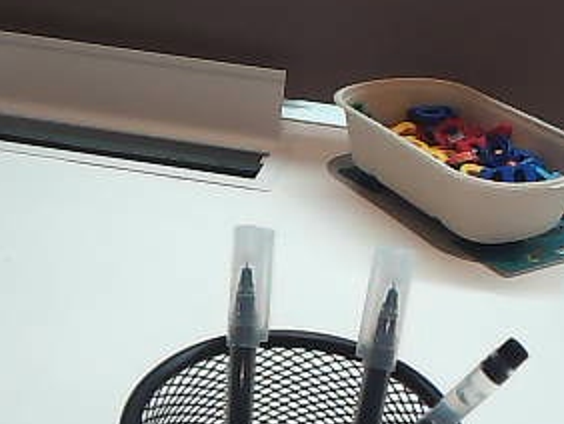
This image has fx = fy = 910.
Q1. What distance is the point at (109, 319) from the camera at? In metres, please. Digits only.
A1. 0.460

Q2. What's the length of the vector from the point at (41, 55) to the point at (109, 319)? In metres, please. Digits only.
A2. 0.343

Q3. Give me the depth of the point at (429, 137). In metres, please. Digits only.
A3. 0.639

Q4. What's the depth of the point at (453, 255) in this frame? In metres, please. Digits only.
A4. 0.554

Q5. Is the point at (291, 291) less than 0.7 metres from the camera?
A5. Yes.

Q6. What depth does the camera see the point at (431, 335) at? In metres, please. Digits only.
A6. 0.469

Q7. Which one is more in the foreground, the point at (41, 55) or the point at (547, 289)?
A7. point at (547, 289)

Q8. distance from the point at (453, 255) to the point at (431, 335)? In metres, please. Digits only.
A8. 0.097

